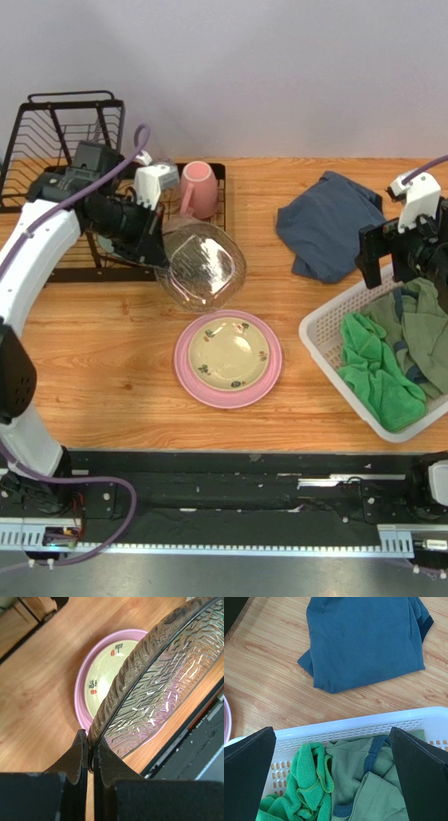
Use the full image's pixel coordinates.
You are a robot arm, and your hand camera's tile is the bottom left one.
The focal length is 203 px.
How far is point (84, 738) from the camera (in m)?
0.12
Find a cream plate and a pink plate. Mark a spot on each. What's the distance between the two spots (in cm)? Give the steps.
Cream plate: at (110, 671), depth ≈ 32.7 cm
Pink plate: at (80, 685), depth ≈ 29.9 cm
Gap across the image ≈ 5.3 cm
Depth gap = 32.7 - 29.9 = 2.8 cm
Distance = √(gap across the image² + depth gap²) = √(5.3² + 2.8²) = 6.0 cm
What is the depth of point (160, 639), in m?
0.10
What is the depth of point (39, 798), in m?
0.03
